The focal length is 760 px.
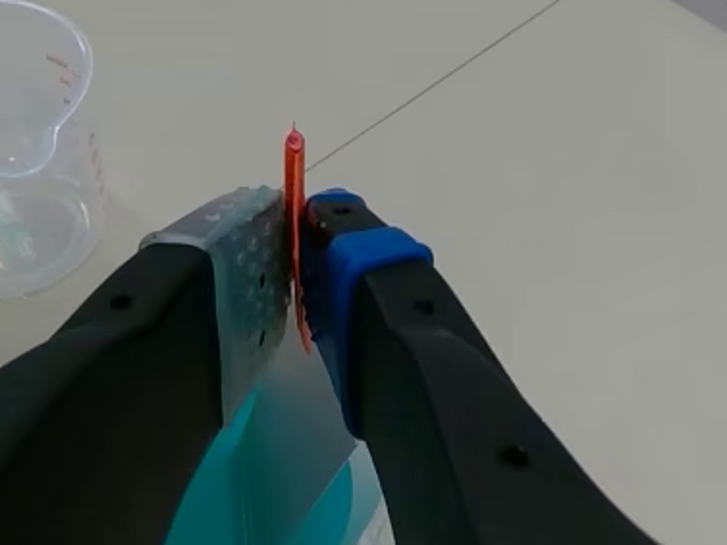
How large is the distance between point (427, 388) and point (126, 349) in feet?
0.107

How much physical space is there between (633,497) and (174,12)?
1.080 ft

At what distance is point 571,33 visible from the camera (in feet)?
1.400

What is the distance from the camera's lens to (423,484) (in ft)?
0.251

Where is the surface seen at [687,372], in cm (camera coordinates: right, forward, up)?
(13.7, 32.2, -4.2)

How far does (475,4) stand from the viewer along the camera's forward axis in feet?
1.417

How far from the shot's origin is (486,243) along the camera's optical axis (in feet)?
1.135

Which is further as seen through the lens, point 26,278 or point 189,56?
point 189,56

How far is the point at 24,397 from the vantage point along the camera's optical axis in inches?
2.85

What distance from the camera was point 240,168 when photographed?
0.354m

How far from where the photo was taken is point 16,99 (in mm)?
310

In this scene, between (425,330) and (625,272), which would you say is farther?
(625,272)

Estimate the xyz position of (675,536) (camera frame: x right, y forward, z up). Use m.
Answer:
(0.116, 0.287, -0.098)

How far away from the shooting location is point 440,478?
0.070 meters

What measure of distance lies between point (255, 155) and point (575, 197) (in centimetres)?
15.6

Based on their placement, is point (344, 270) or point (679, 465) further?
point (679, 465)

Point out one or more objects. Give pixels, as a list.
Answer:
- thin orange handle (296, 178)

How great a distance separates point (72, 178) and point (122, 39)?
0.503 ft
